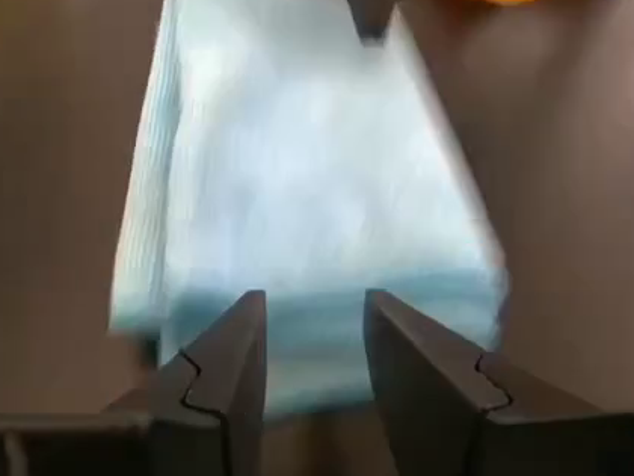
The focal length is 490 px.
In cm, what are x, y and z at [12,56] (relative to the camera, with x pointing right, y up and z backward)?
(-12.3, 7.3, -18.4)

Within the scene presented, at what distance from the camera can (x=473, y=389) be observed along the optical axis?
0.216 ft

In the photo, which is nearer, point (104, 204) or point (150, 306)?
point (150, 306)

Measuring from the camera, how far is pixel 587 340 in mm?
159

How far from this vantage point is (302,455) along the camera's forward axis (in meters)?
0.13

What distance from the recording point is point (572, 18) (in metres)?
0.26

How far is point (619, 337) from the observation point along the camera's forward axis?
162 millimetres

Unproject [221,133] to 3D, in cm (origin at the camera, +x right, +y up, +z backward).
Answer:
(-2.7, 3.0, -13.7)

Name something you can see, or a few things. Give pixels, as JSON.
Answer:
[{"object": "towel", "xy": [299, 180]}]

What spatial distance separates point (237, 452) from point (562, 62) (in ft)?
0.77

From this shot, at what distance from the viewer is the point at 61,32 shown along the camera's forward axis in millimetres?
195

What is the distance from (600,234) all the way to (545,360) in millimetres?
58

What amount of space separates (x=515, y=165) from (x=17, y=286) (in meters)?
0.18

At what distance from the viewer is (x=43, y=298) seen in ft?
0.45

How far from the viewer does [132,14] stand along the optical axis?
0.21 m

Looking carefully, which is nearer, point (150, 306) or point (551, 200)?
point (150, 306)

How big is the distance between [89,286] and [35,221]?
3.1 cm

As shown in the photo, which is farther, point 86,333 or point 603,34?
point 603,34
